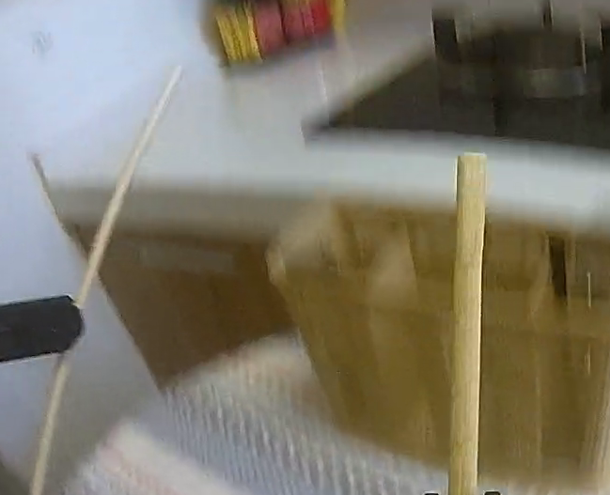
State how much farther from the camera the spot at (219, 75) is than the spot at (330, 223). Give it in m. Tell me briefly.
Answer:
Roughly 0.544 m.
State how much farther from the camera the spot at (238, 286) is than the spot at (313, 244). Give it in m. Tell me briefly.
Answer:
Roughly 0.257 m.
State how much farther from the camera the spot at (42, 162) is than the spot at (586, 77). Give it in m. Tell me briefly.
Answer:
Roughly 0.135 m.
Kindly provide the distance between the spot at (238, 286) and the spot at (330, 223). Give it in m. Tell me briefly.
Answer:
Somewhere around 0.268 m.
